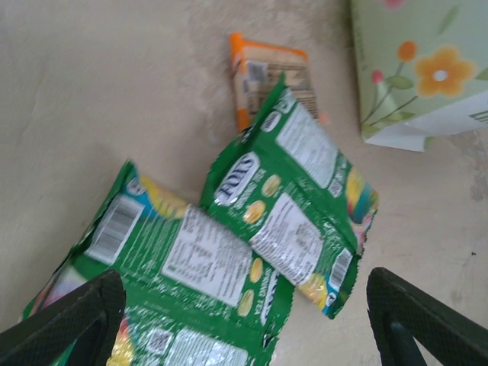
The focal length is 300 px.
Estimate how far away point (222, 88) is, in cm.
24.5
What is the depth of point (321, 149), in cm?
24.8
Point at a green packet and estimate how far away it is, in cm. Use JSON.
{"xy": [282, 187], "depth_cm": 22.1}
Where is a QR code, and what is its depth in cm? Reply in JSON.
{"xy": [160, 337], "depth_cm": 16.5}
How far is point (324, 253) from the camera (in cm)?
24.1
